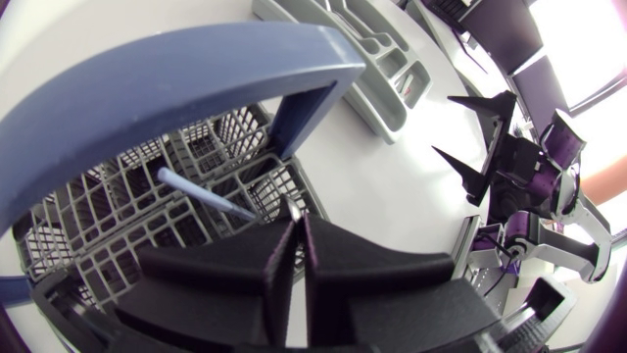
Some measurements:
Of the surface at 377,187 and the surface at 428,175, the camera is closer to the surface at 377,187.
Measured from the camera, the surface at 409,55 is 41.2 centimetres away.
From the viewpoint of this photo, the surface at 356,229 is 27.3 centimetres away.
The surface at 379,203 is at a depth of 30.2 centimetres.
